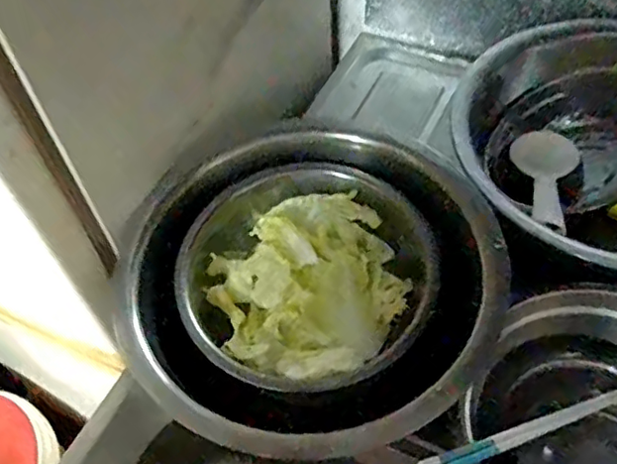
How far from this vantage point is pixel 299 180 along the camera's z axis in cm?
61.0

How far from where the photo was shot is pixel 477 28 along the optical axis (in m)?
0.778

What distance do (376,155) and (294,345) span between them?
7.91 inches

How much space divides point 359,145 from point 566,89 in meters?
0.251

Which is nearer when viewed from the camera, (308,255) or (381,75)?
(308,255)

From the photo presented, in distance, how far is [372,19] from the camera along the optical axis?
850mm

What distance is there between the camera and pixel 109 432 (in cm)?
53.4

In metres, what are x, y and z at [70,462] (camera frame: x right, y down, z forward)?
(-0.211, 0.205, 0.522)

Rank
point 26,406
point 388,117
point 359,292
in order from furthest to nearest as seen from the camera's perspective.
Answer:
point 26,406 → point 388,117 → point 359,292

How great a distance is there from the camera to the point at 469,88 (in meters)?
0.654

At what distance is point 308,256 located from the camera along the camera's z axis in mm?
572

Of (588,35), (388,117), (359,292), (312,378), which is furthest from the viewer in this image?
(388,117)

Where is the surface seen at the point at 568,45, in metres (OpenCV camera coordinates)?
(0.276, -0.197, 0.655)

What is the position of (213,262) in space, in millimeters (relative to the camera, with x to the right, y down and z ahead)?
(-93, 30, 586)

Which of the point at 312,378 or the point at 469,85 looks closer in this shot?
the point at 312,378

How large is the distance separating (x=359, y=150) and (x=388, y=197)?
0.180 ft

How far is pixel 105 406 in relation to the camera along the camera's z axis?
550mm

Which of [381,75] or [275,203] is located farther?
[381,75]

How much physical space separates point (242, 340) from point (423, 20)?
51.1cm

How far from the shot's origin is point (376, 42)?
0.826m

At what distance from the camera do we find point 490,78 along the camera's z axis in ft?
2.270

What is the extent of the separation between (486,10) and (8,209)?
2.501ft

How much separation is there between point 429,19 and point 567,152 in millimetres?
266
